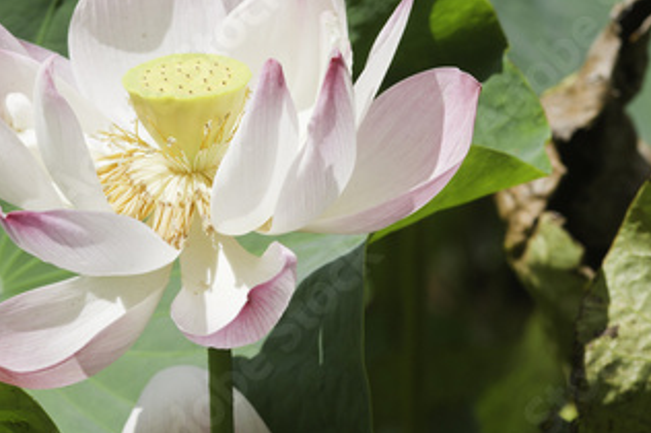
1. How far does the pink petal @ (x=62, y=328) lie from the point of view of this shot?
(A) 1627 millimeters (B) 1138 millimeters (C) 796 millimeters (D) 557 millimeters
D
2. distance camera the lotus flower @ (x=182, y=147)
(A) 243 millimeters (B) 380 millimeters (C) 594 millimeters (D) 929 millimeters
C
3. Could you tell me the width of the yellow seed pod @ (x=188, y=100)?
(A) 19 millimeters (B) 35 millimeters
B
